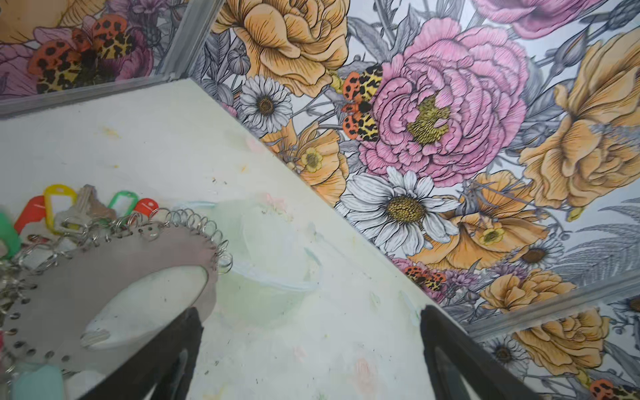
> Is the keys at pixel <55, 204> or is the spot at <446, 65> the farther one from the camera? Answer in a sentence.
Seen from the camera, of the keys at pixel <55, 204> and the spot at <446, 65> the further one is the spot at <446, 65>.
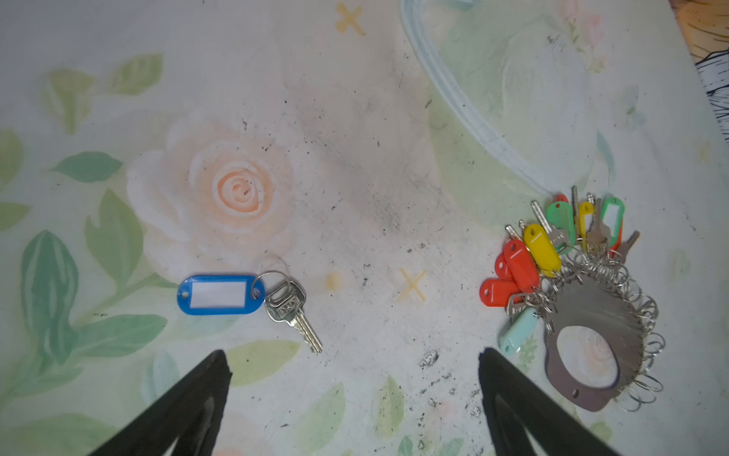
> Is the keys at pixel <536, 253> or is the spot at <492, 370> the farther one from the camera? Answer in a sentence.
Seen from the camera, of the keys at pixel <536, 253> and the spot at <492, 370> the further one is the keys at pixel <536, 253>.
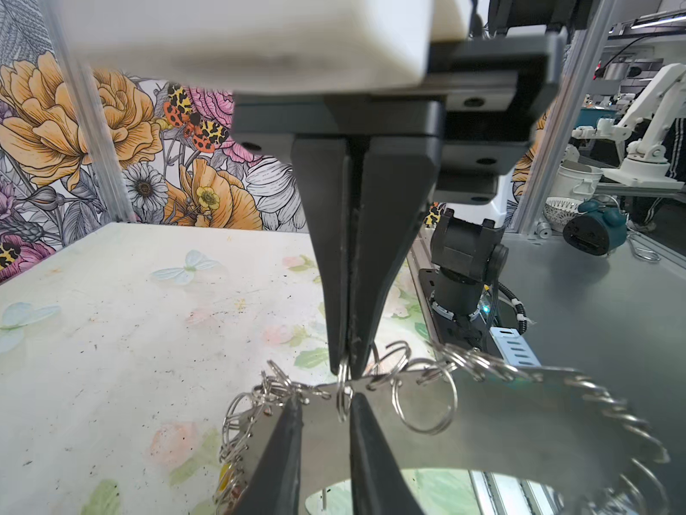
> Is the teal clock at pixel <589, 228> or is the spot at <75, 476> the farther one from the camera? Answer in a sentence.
Seen from the camera, of the teal clock at pixel <589, 228> and the spot at <75, 476> the further one is the teal clock at pixel <589, 228>.
